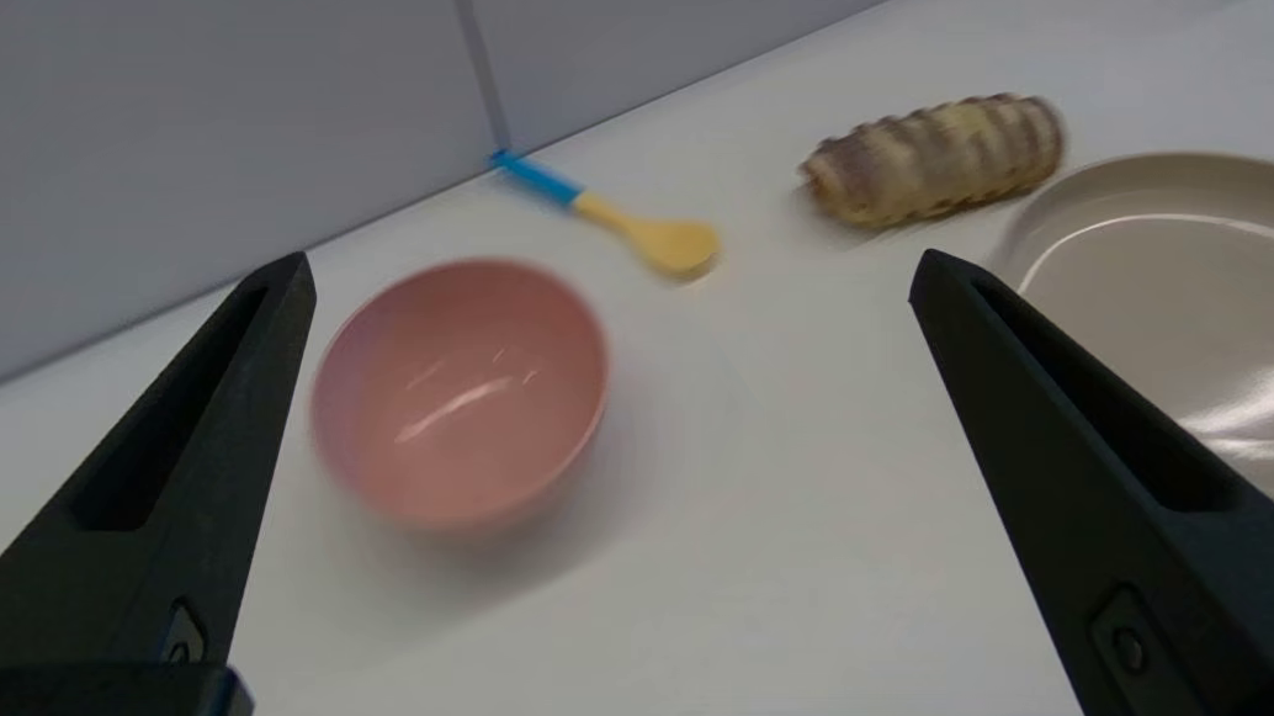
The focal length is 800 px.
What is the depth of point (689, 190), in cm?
53.7
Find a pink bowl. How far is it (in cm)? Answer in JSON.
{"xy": [462, 391], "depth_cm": 44.6}
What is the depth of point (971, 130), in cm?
46.6
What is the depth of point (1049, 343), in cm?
9.6
